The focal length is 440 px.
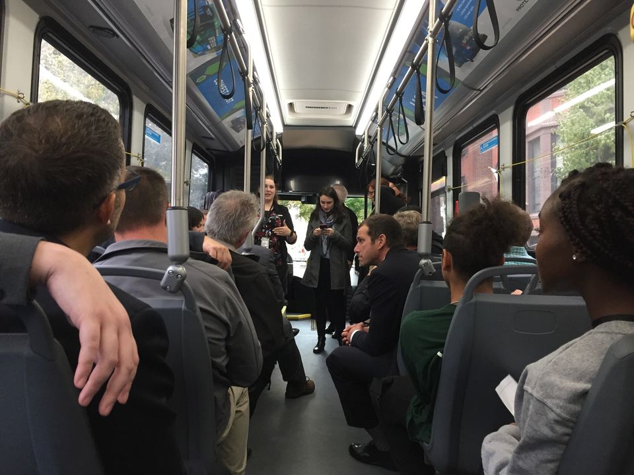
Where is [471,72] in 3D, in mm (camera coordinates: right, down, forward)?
(1260, -1340, 3572)

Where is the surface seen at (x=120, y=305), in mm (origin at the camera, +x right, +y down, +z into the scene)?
(-263, 92, 589)

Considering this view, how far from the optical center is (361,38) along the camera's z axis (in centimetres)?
359

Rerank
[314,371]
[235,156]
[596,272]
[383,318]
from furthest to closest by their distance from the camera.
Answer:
1. [235,156]
2. [314,371]
3. [383,318]
4. [596,272]

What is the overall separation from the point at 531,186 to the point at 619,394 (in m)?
3.32

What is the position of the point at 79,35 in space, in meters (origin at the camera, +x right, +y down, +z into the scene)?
(-1.56, -1.32, 2.88)

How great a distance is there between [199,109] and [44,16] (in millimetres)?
2103

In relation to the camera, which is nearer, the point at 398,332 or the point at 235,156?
the point at 398,332

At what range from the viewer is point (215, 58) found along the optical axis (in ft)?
12.3

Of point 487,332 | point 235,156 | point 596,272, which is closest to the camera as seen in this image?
point 596,272

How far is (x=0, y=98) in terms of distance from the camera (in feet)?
7.18

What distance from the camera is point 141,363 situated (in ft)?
2.35

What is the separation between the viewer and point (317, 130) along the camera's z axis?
236 inches

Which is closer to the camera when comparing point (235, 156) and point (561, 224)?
point (561, 224)

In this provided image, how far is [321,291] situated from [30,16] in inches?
121

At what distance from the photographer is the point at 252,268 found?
7.06 feet

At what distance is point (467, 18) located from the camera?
9.70 ft

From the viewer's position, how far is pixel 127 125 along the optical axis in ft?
12.2

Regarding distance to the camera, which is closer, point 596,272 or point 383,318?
point 596,272

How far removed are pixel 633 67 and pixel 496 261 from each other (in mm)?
1777

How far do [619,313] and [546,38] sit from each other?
107 inches

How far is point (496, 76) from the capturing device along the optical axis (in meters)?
3.51

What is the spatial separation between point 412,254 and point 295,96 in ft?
10.8
